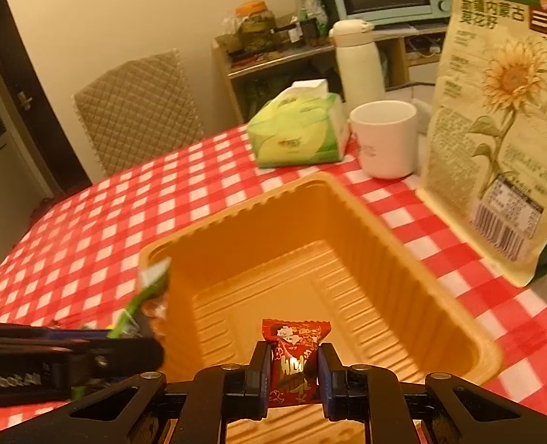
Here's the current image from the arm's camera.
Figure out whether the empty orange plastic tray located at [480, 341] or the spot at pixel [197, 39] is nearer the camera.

the empty orange plastic tray located at [480, 341]

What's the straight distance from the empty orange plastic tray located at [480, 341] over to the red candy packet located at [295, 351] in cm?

about 12.3 cm

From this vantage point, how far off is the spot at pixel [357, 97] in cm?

about 56.3 cm

